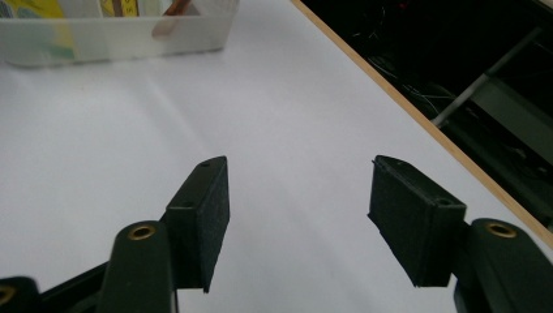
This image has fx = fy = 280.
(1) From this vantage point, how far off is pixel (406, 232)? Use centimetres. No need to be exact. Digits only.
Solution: 8
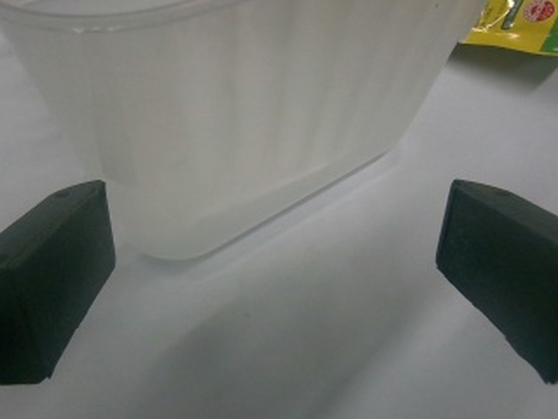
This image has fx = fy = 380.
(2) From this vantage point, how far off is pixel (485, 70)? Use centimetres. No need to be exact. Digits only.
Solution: 22
